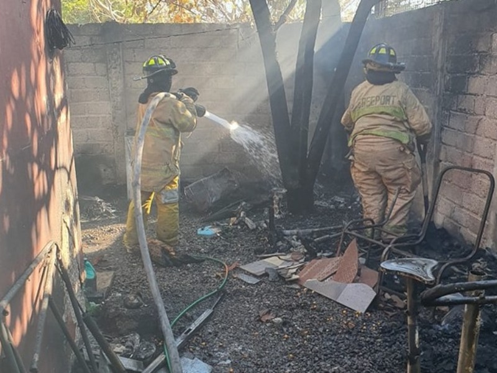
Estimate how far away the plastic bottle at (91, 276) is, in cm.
452.0
